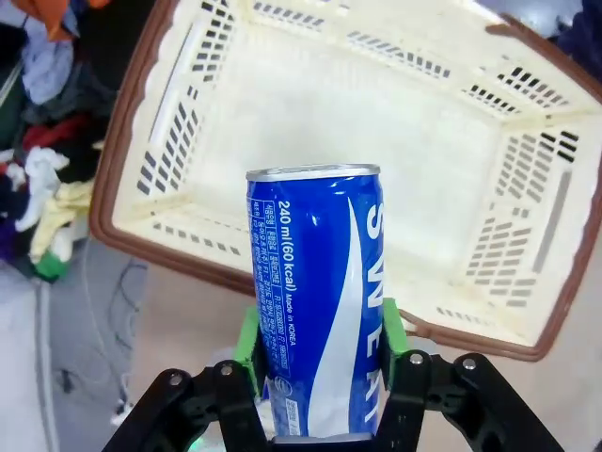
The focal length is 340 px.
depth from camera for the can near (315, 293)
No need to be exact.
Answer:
110 mm
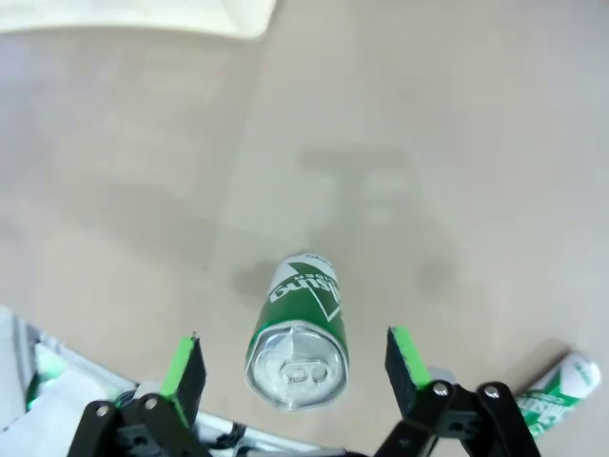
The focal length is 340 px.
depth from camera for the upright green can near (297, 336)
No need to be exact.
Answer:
149 mm
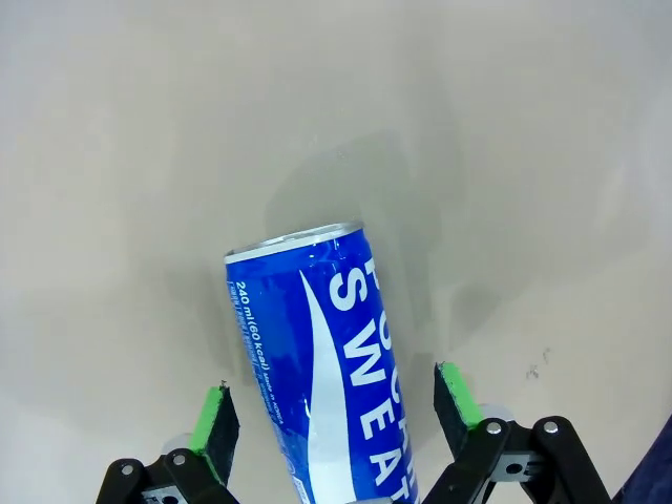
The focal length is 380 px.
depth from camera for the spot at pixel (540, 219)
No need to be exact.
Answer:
170 mm
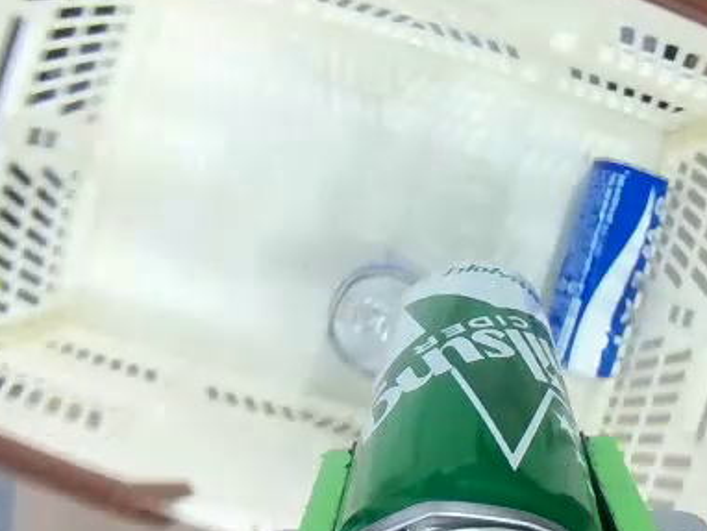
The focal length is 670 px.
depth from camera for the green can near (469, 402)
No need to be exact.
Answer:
126 mm
